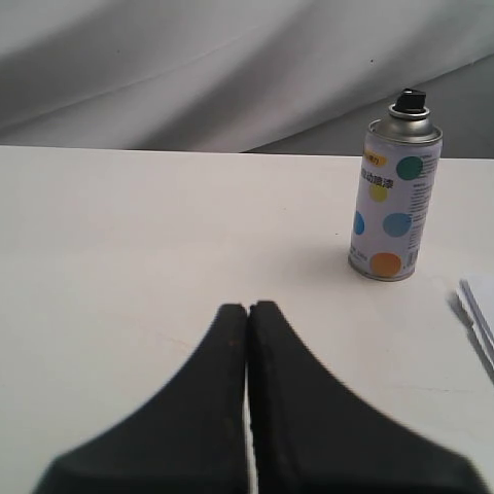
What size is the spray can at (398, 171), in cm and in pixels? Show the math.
Real span ~ 16.2 cm
Edges: (380, 278), (412, 90)
Apparent span = sqrt((412 - 380)**2 + (278 - 90)**2) = 191 px
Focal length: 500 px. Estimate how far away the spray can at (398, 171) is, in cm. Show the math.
Depth = focal length * real span / apparent span = 500 * 16.2 / 191 = 42.4 cm
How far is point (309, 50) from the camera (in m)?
0.862
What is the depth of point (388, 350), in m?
0.376
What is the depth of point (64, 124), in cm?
95.5
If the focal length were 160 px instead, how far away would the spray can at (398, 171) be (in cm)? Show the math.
Depth = focal length * real span / apparent span = 160 * 16.2 / 191 = 13.6 cm
